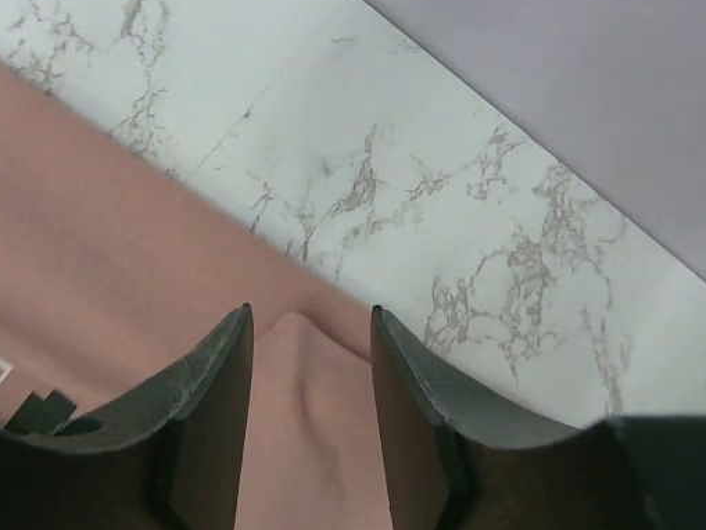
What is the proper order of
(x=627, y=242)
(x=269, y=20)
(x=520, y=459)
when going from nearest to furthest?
(x=520, y=459)
(x=269, y=20)
(x=627, y=242)

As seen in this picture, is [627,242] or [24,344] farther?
[627,242]

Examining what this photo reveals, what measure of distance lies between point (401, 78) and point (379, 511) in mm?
221

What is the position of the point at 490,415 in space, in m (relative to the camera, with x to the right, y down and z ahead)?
(0.020, 0.022, 0.080)

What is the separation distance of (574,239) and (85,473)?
0.965ft

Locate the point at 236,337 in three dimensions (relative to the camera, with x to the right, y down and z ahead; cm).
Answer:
(-2.6, 1.6, 11.9)

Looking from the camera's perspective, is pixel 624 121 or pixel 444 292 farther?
pixel 444 292

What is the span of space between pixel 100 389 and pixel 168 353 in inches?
1.39

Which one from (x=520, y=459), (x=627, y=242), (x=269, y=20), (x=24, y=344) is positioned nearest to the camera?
(x=520, y=459)

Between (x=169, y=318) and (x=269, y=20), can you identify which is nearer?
(x=169, y=318)

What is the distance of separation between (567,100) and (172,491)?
0.251m

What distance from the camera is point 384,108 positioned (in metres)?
0.288

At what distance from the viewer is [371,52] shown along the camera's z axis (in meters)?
0.289

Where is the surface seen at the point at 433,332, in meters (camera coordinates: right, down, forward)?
(0.041, 0.034, 0.281)

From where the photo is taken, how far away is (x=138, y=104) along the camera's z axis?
0.265m

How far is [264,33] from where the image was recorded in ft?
0.918

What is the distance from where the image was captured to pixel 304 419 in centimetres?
26.3

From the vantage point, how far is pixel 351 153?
28.2cm

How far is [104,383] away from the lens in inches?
9.75

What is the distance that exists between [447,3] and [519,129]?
0.081 metres

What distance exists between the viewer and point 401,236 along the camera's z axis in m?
0.283

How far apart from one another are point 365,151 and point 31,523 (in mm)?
257

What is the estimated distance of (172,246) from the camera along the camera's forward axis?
0.258 m
